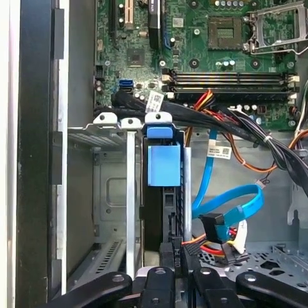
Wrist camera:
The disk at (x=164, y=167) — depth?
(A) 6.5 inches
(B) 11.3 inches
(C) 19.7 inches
A
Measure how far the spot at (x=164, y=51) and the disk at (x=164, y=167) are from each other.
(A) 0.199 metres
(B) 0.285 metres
A
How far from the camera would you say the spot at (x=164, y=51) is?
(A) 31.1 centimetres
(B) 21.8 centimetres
A
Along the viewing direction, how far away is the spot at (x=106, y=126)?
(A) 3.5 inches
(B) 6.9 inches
B
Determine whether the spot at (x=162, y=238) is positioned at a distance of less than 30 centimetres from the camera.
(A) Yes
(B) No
A
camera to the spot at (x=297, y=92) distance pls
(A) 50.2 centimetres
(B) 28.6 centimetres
B
